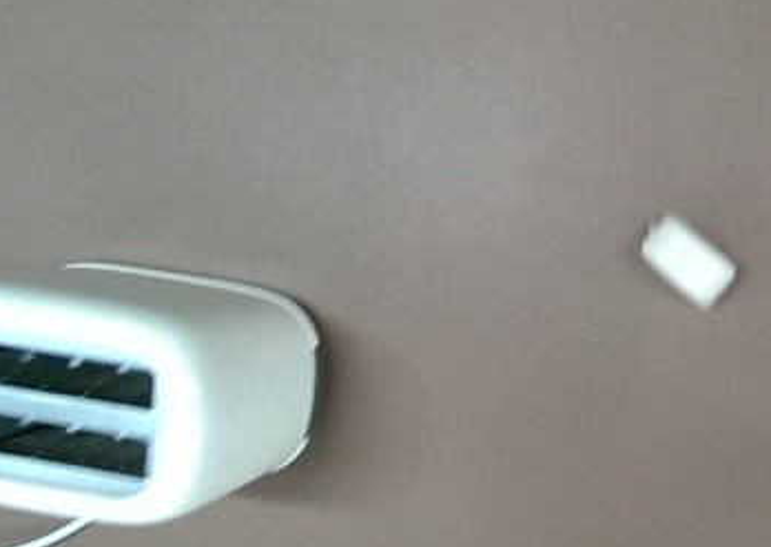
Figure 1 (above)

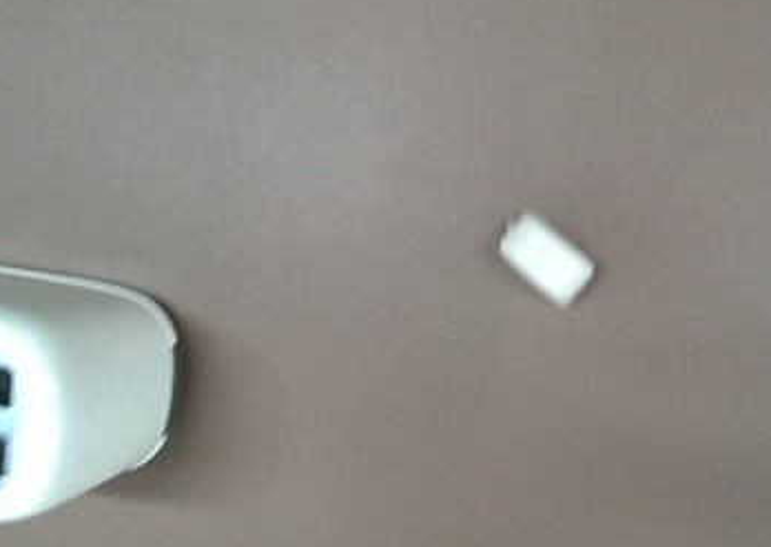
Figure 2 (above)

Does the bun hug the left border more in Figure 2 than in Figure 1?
Yes.
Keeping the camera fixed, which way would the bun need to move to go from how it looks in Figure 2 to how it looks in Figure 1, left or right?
Right.
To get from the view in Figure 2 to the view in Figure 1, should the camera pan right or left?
Left.
